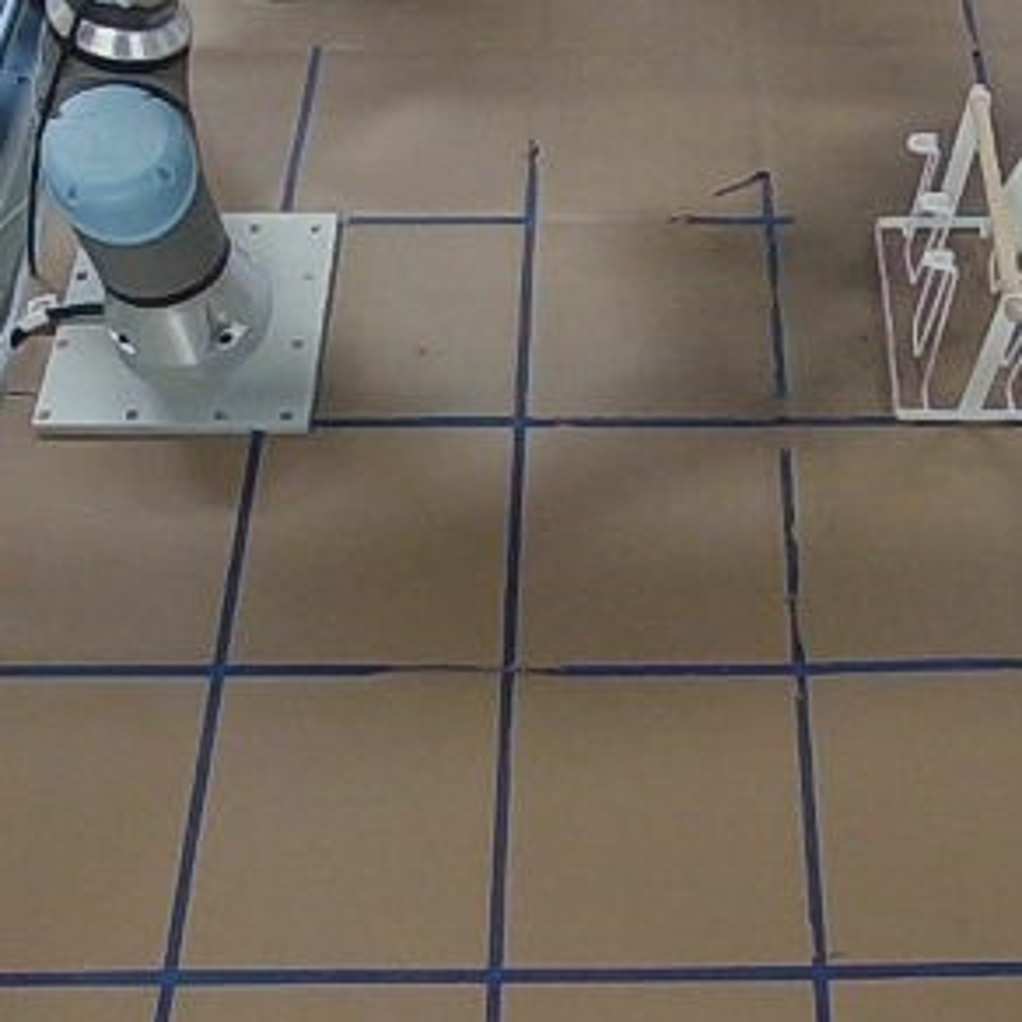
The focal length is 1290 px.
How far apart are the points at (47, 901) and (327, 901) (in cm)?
21.1
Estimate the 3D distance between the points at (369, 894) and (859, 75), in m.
0.966
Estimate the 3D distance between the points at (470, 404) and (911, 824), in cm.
53.3
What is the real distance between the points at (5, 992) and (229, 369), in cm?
54.5
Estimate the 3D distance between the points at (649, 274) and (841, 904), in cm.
61.6
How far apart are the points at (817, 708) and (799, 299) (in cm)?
41.7
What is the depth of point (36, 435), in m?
1.177
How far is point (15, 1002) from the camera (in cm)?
93.8
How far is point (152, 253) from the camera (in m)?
1.067
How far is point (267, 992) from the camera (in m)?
0.939
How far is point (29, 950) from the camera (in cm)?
95.5
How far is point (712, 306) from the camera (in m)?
1.246
